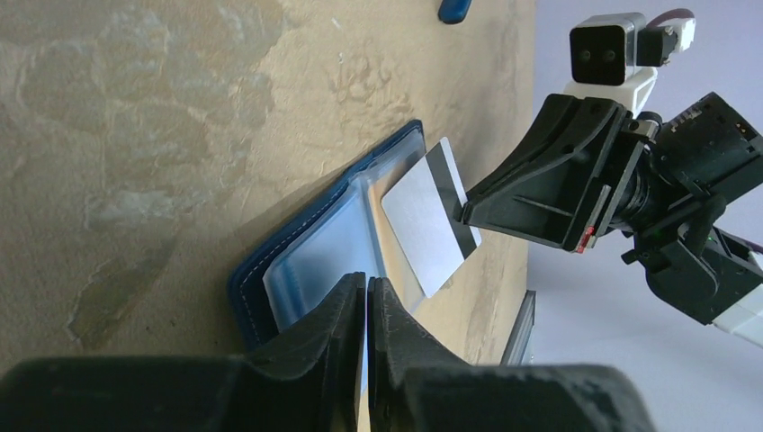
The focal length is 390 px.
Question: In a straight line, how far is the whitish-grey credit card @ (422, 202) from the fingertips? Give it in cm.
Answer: Looks like 8.2 centimeters.

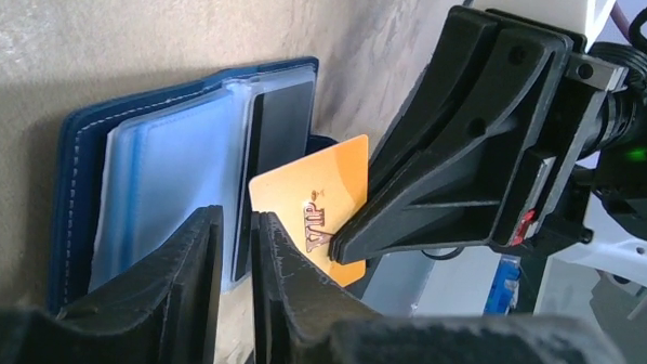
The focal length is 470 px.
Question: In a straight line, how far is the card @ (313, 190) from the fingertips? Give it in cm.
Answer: Looks like 4.9 centimeters.

